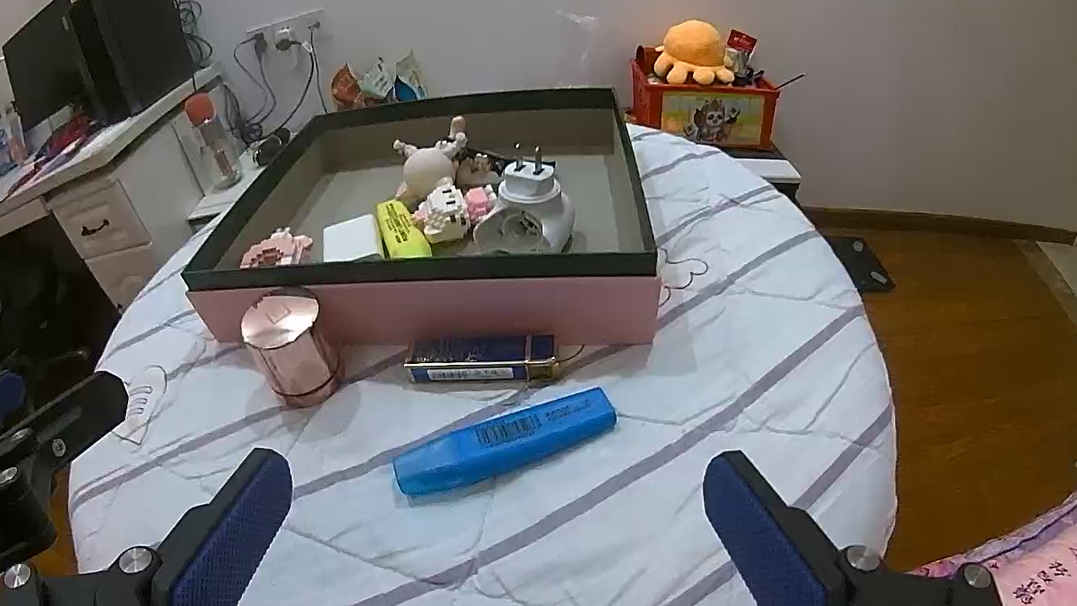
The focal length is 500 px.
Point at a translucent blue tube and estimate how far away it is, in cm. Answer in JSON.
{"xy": [469, 454], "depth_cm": 21.1}
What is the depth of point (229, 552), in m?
0.076
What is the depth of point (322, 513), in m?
0.209
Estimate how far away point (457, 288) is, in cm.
24.6
